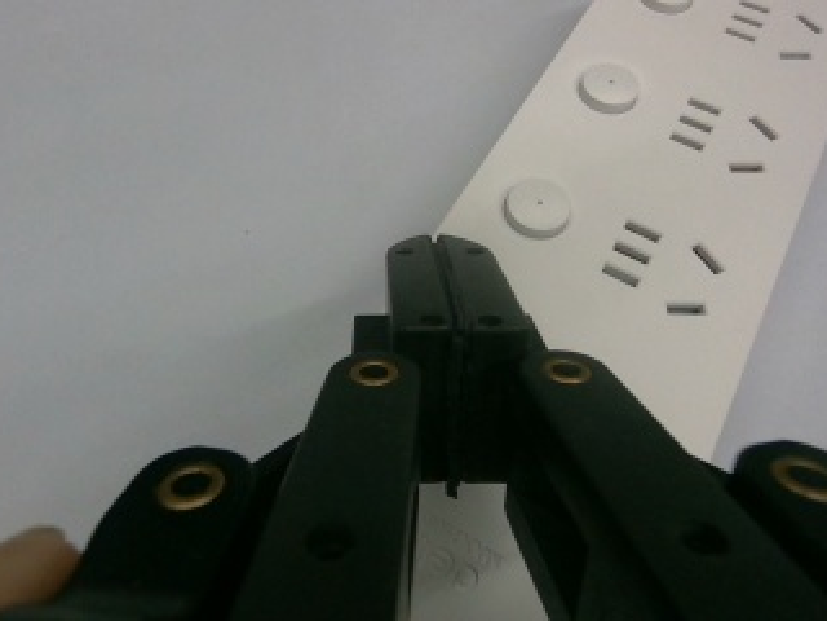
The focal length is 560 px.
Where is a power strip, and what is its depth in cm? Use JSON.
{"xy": [647, 195], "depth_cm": 12.9}
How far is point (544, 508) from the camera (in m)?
0.073
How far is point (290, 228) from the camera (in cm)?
16.4
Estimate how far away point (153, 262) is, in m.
0.160
